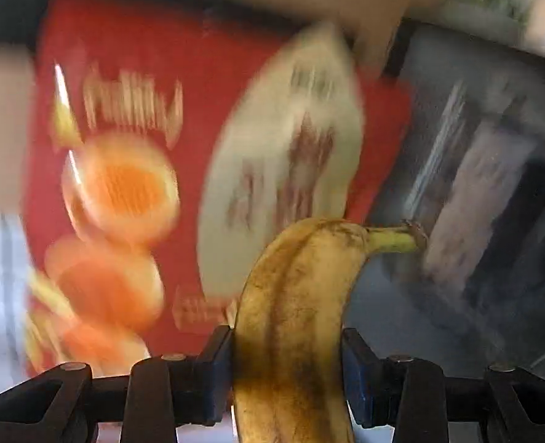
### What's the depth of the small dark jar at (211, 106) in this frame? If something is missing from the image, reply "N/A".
N/A

